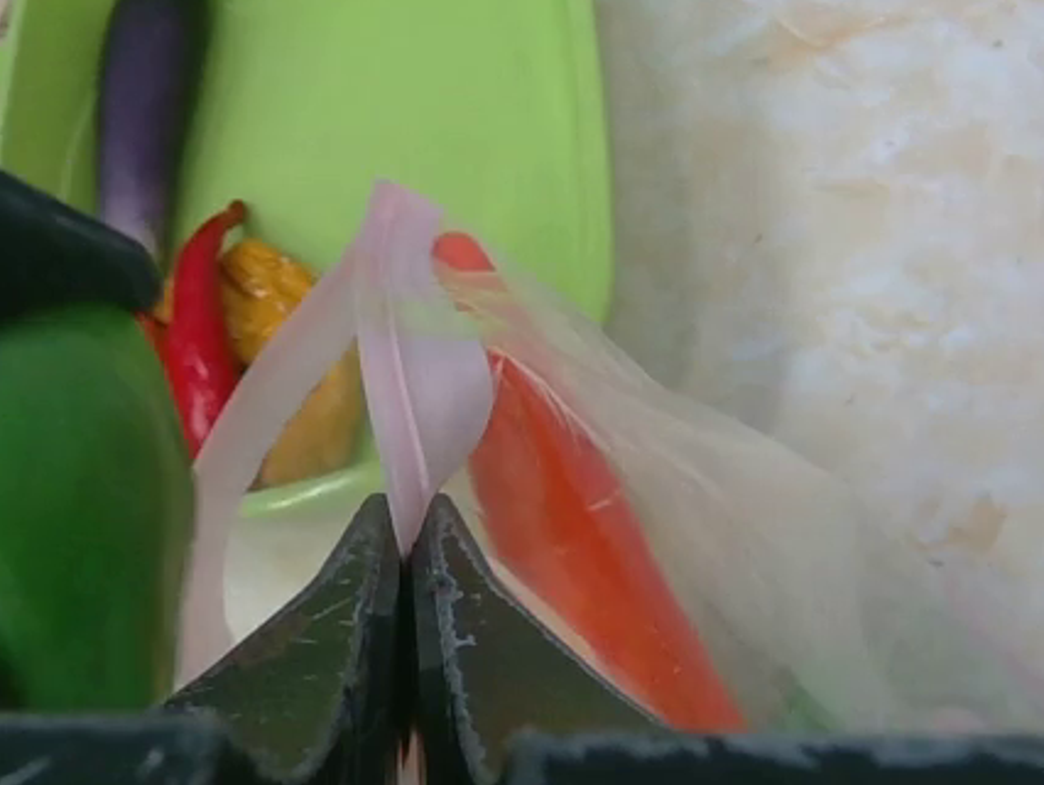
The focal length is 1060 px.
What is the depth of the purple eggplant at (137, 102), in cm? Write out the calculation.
Real span ≈ 4.5 cm
Edges: (100, 95), (191, 113)
Span in pixels = √((191 − 100)² + (113 − 95)²) = 93 px
Depth = focal length × real span / span in pixels = 1060 × 4.5 / 93 = 51.3 cm
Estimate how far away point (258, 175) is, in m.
0.522
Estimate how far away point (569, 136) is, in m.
0.454
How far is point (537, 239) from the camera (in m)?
0.445
